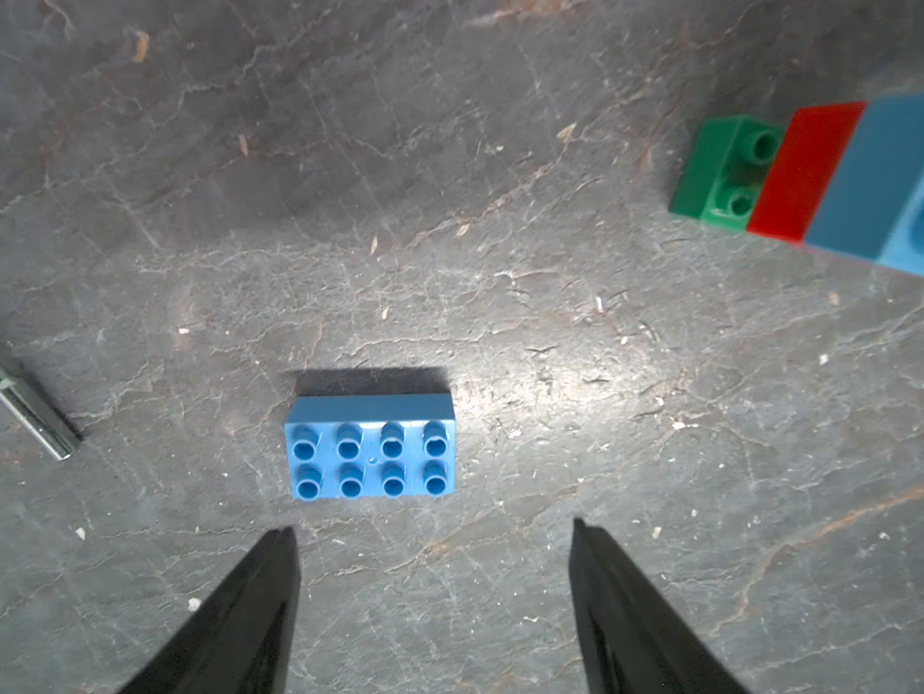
The length of the short blue brick seen at (367, 446) is about 0.062m.
